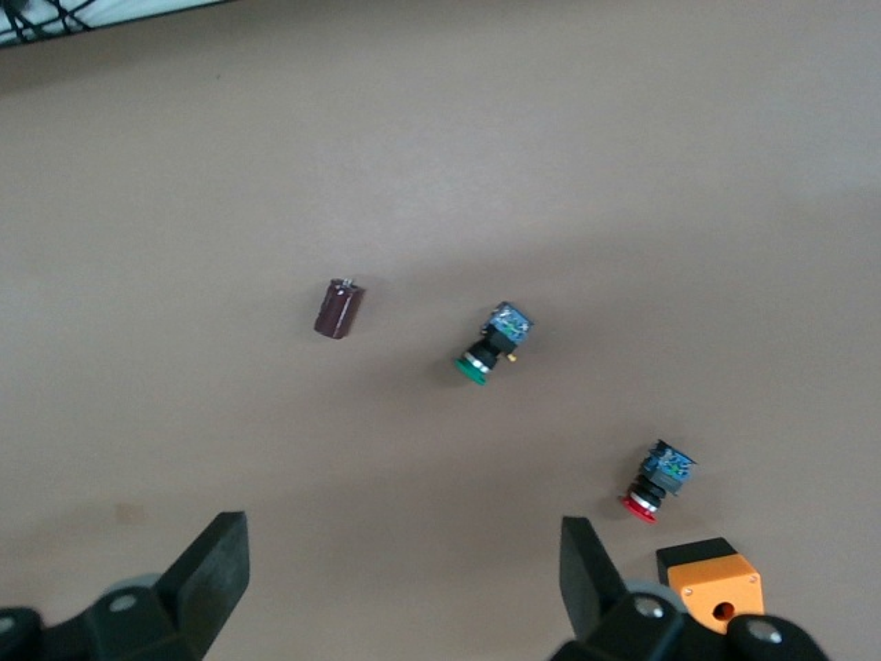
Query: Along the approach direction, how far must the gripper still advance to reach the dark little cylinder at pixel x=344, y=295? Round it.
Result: 34 centimetres
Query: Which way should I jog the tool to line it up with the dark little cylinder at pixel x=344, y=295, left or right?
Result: Left
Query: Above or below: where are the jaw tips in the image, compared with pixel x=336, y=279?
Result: Below
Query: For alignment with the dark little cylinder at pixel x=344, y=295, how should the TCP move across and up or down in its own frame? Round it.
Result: Left 8 centimetres, up 6 centimetres
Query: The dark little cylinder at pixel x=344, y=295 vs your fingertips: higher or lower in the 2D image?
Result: Higher
